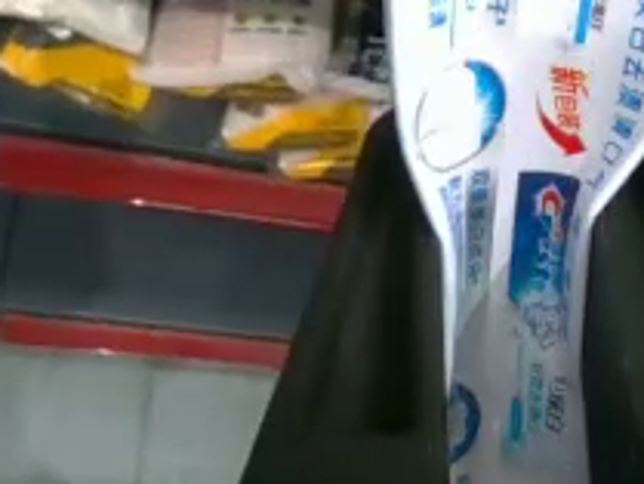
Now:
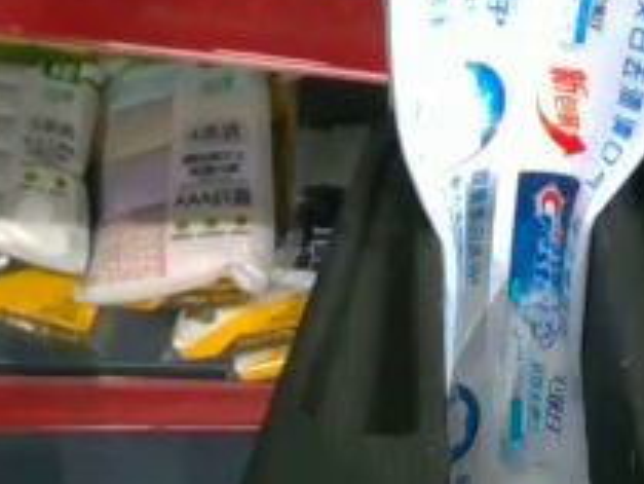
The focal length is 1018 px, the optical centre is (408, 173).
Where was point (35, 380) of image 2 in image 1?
[89, 151]
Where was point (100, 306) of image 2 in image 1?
[154, 88]
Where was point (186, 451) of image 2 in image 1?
[226, 238]
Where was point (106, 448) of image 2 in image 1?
[151, 225]
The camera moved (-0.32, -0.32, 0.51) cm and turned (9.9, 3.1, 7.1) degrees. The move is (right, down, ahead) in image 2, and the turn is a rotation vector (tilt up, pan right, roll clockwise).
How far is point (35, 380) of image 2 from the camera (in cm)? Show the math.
In image 1: (89, 151)
Lens distortion: small
Without the rotation = (89, 151) rotated by (-9.9, -3.1, -7.1) degrees = (33, 374)
Disparity in y = 374 - 380 = -6 px, too small to triangulate
Estimated depth ~ 65.6 cm
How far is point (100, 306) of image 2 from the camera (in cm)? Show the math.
In image 1: (154, 88)
Lens distortion: small
Without the rotation = (154, 88) rotated by (-9.9, -3.1, -7.1) degrees = (96, 300)
Disparity in y = 300 - 306 = -6 px, too small to triangulate
Estimated depth ~ 68.1 cm
